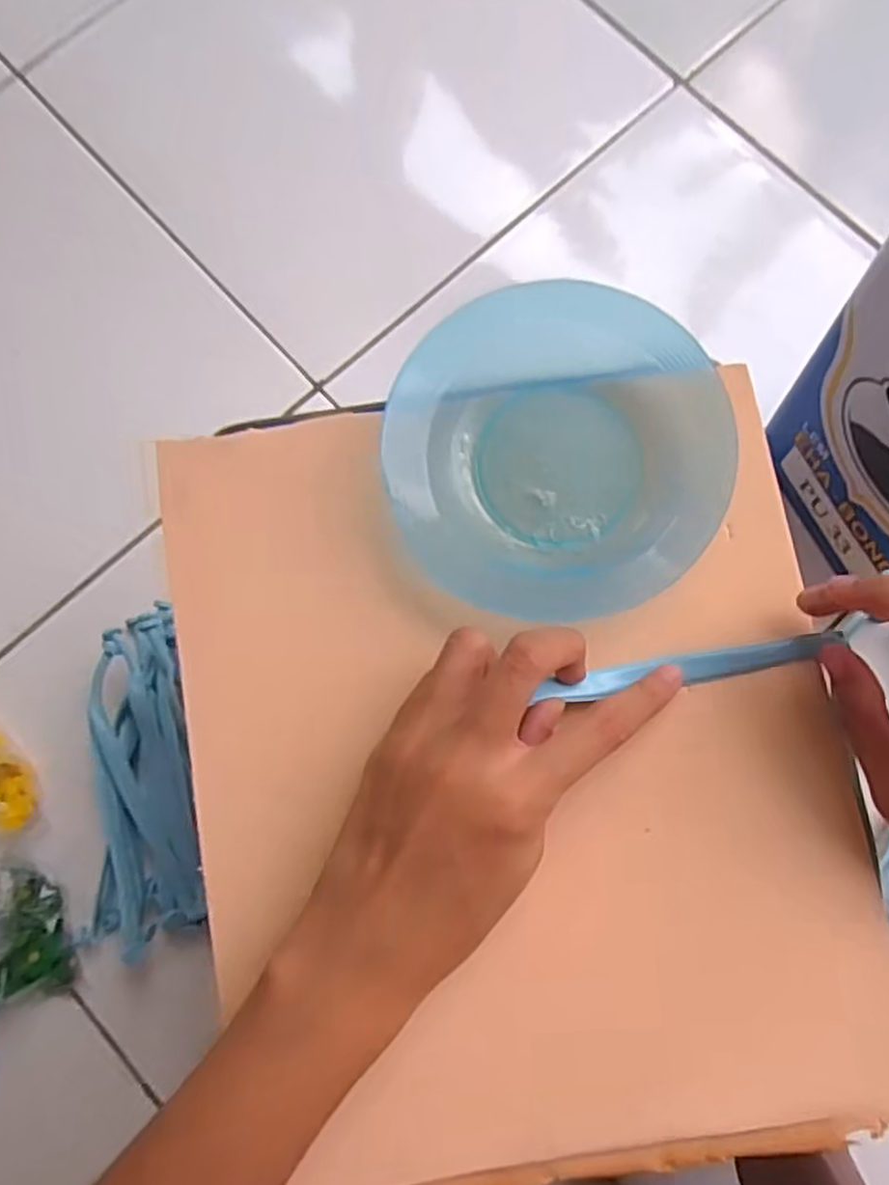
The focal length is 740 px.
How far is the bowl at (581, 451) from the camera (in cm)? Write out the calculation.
Edge pixels: (381, 451), (738, 451)
Real size: about 13.8 cm
Size in pixels = 738 - 381 = 357 px
Depth = focal length * real size / size in pixels = 740 * 13.8 / 357 = 28.6 cm
